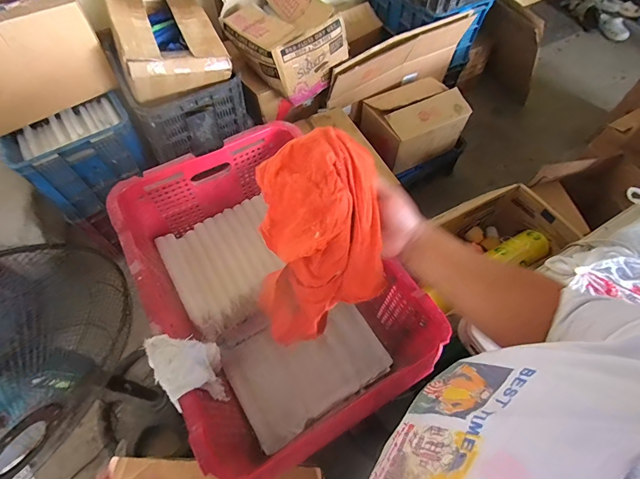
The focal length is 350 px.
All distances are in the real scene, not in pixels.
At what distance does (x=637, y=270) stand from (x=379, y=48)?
3.640 ft

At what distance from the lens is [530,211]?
1.012m

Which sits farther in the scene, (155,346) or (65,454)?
(65,454)

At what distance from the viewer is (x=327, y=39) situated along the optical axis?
114.2cm

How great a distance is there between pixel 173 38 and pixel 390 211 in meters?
1.188

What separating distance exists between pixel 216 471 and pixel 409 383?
0.833ft

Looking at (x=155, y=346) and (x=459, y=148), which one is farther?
(x=459, y=148)

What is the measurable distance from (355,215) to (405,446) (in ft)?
0.677

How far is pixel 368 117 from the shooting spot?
4.708 feet

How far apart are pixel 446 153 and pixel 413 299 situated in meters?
1.231

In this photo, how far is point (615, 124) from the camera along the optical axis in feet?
4.462

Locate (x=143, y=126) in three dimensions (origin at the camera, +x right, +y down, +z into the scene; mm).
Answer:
(-580, -371, 1145)

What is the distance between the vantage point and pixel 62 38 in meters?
1.045

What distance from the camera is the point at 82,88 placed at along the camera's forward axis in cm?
117.4

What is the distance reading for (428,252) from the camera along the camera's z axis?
388 mm

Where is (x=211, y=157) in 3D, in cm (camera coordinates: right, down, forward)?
(-20.8, -15.8, 66.8)

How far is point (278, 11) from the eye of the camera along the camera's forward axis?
4.263 ft

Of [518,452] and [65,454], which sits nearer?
[518,452]

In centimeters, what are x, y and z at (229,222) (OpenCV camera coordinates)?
(-19.9, -3.7, 76.5)

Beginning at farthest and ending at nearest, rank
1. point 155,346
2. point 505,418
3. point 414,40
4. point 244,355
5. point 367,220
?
point 414,40 → point 244,355 → point 155,346 → point 367,220 → point 505,418

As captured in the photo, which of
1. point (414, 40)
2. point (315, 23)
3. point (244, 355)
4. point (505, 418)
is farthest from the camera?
point (414, 40)

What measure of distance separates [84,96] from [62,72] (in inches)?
3.53

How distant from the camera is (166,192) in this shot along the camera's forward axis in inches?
25.98
